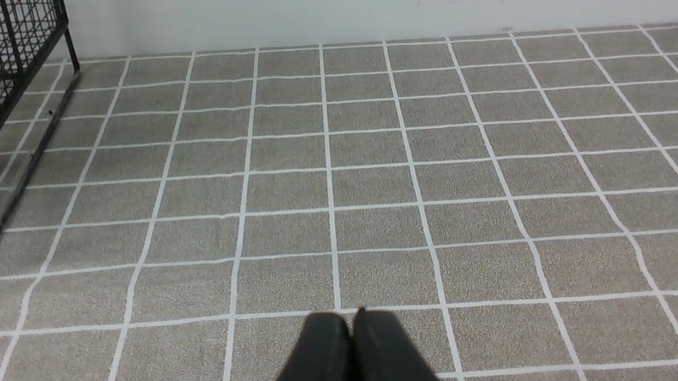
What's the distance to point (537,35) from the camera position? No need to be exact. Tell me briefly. Maybe 662 mm.
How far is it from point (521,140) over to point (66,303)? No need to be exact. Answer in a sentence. I get 310 mm.
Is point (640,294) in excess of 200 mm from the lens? Yes.
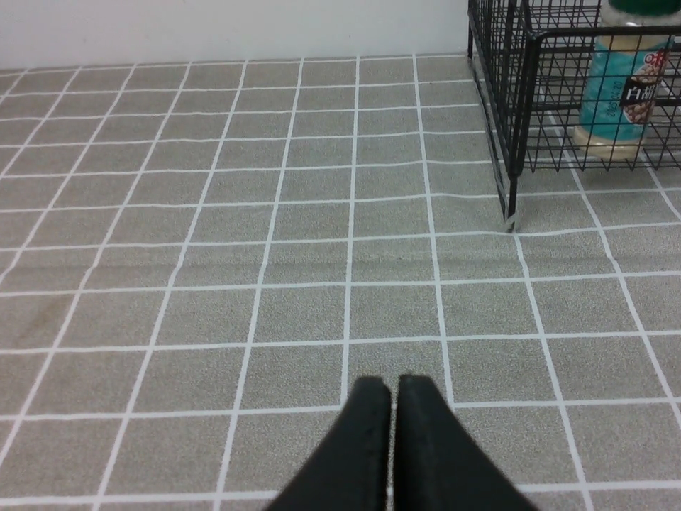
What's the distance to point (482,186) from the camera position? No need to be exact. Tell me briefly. Maybe 402 mm.
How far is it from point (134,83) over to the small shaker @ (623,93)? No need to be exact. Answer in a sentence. I get 381 mm.
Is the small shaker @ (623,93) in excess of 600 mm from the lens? No.
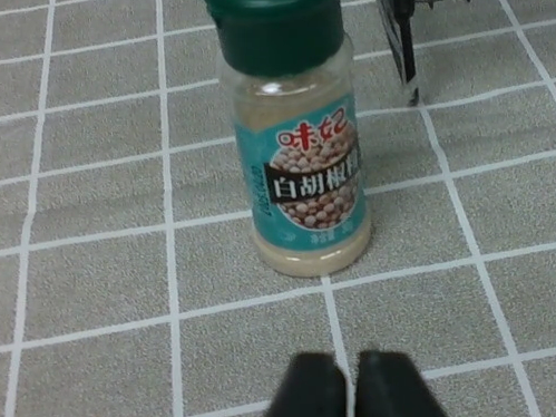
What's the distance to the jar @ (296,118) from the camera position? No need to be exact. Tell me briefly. Maybe 272 mm.
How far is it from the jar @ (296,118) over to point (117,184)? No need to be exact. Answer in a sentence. I get 109 mm.
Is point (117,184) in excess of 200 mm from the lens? Yes.
